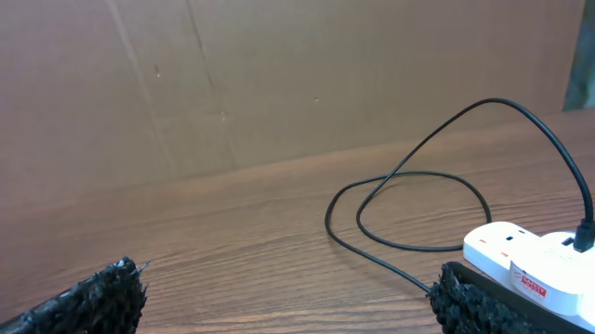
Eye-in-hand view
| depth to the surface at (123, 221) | 0.548 m |
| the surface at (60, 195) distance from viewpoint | 0.700 m |
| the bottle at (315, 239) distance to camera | Not visible |
